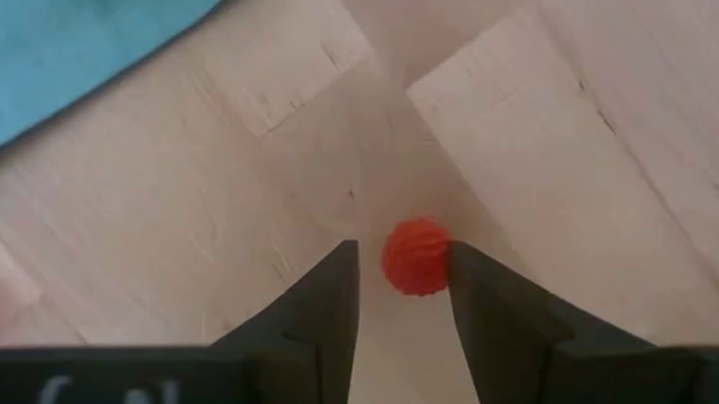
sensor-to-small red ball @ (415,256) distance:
113 millimeters
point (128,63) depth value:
129 millimeters
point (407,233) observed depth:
120 millimeters
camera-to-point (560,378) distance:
59 millimeters
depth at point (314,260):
138 millimeters
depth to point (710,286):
128 millimeters
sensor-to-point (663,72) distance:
118 millimeters
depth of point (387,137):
129 millimeters
